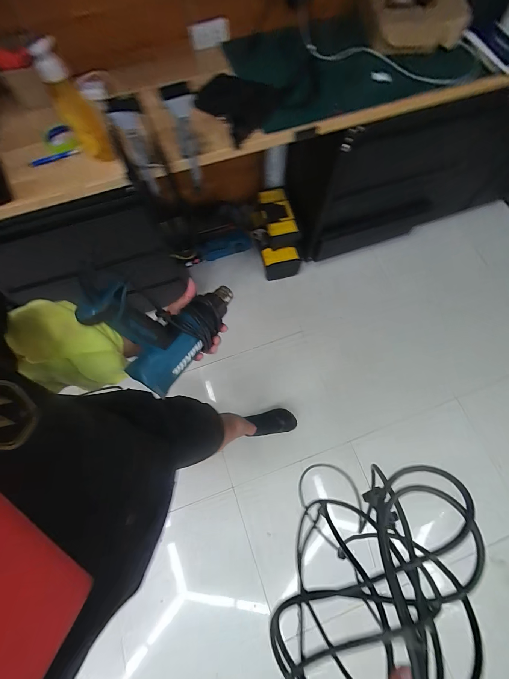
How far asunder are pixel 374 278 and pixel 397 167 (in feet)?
1.856

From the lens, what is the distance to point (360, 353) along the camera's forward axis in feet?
4.904

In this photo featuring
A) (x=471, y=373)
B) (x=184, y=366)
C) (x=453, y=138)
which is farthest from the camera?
(x=471, y=373)

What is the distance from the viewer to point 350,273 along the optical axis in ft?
5.141

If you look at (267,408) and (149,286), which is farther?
(267,408)

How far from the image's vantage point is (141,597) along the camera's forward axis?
1.190 meters

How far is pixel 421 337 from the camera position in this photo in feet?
4.777

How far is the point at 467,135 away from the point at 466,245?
2.406ft

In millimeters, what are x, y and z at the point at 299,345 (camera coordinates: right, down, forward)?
(247, 32, 1500)

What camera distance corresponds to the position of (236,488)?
1.313 m

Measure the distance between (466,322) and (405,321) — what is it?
29.4cm

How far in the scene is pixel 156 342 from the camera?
0.411 meters

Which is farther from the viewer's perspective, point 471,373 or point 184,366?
point 471,373

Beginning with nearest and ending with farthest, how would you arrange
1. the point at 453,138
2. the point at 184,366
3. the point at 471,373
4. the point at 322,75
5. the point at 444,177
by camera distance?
the point at 184,366 → the point at 322,75 → the point at 453,138 → the point at 444,177 → the point at 471,373

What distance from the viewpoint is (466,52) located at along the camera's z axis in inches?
35.08

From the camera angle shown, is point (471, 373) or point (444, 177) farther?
point (471, 373)

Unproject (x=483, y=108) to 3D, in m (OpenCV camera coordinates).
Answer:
(0.804, -0.812, 0.967)

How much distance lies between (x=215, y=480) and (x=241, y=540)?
0.890ft

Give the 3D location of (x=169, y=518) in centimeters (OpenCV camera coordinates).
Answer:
(-38.9, 81.8, 125.6)

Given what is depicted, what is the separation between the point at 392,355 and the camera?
147.6 cm

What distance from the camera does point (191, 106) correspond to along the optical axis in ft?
2.573

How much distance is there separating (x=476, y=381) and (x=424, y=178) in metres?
1.018

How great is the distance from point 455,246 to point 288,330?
1110 millimetres
